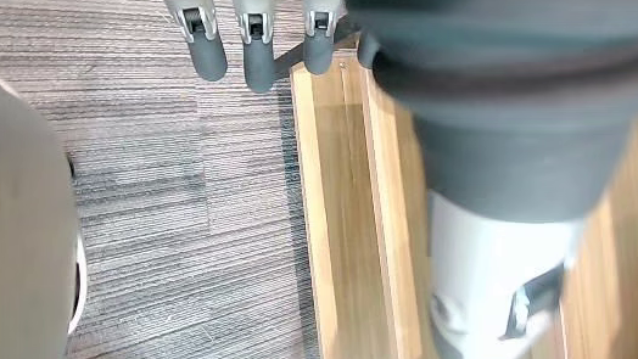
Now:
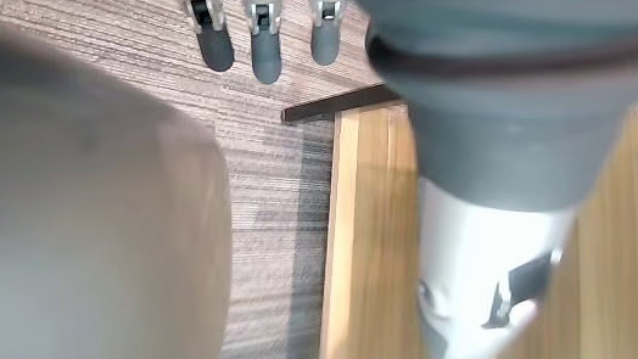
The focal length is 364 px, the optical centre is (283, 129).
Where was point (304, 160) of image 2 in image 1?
[282, 112]
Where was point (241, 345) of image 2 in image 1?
[253, 262]
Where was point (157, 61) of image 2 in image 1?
[137, 57]
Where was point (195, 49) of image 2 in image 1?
[166, 40]
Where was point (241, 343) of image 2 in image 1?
[252, 261]
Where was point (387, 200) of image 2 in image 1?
[348, 133]
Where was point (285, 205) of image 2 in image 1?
[271, 151]
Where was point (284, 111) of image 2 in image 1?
hidden
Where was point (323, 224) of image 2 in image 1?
hidden
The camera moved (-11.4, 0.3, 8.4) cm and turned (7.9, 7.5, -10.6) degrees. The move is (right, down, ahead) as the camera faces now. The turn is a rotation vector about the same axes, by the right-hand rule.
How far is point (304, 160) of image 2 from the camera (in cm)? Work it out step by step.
In image 1: (282, 112)
Lens distortion: small
Without the rotation = (282, 112) rotated by (-7.9, -7.5, 10.6) degrees = (233, 158)
Parallax in x = 233 - 304 = -71 px
Pixels from centre = 233 - 283 = -50 px
Depth = (focal length × move right - pixels from centre × move ahead) / parallax = (364 × (-11.4) - (-50) × 8.4) / (-71) = (-4149.6 - (-420)) / (-71) = -3729.6 / (-71) = 52.5 cm
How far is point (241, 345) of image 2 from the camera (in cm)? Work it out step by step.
In image 1: (253, 262)
Lens distortion: small
Without the rotation = (253, 262) rotated by (-7.9, -7.5, 10.6) degrees = (170, 313)
Parallax in x = 170 - 241 = -71 px
Pixels from centre = 170 - 283 = -113 px
Depth = (focal length × move right - pixels from centre × move ahead) / parallax = (364 × (-11.4) - (-113) × 8.4) / (-71) = (-4149.6 - (-949.2)) / (-71) = -3200.4 / (-71) = 45.1 cm
